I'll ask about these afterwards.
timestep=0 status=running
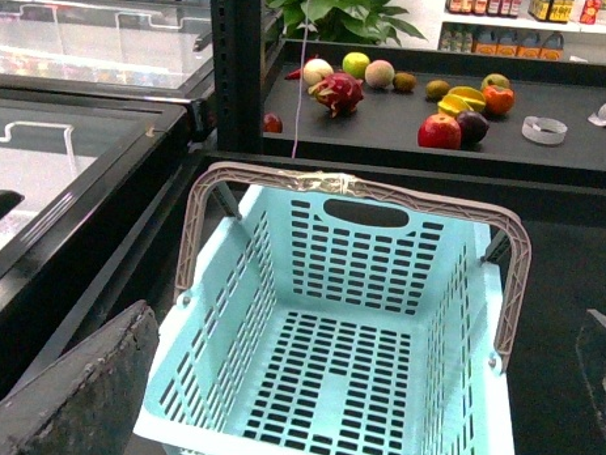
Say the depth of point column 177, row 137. 92 cm.
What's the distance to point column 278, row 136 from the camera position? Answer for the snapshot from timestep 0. 106 cm.
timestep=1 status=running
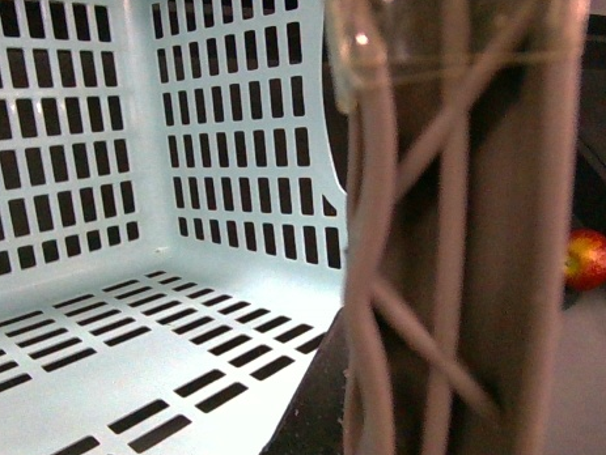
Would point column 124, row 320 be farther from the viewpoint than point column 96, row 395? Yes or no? Yes.
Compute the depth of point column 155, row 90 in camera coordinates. 34 cm.
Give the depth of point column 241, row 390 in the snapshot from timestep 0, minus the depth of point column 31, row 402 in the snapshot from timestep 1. 38 cm.
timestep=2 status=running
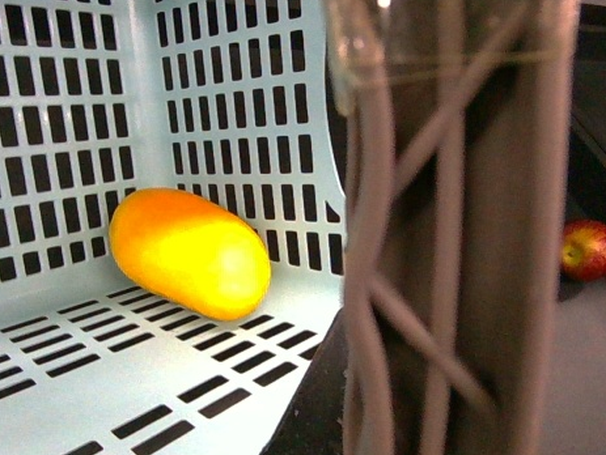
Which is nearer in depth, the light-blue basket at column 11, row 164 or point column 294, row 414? Point column 294, row 414.
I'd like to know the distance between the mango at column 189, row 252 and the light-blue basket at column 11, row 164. 11 cm.
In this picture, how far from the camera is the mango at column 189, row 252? 29 cm.
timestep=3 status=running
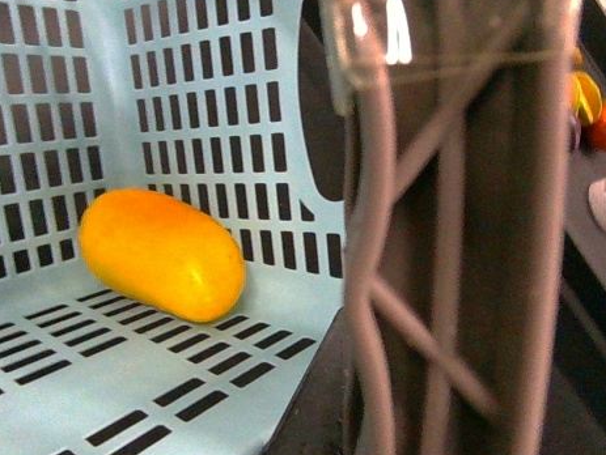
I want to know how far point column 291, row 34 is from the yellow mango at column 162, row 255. 14 cm.
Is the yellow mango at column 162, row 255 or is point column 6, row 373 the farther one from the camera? The yellow mango at column 162, row 255.
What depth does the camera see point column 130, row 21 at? 32 cm.
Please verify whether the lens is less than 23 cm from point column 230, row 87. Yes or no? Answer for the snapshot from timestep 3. No.
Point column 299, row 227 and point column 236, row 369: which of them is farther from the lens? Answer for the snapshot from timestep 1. Point column 299, row 227.
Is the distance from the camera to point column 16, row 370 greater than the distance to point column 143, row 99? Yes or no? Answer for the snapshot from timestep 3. No.
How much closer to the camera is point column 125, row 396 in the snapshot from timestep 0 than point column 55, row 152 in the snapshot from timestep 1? 23 cm.
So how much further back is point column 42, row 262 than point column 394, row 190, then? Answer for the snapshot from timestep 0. 15 cm.
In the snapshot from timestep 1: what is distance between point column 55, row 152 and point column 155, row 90 7 cm.
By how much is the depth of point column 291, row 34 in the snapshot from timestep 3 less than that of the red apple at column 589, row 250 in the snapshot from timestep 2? 41 cm.
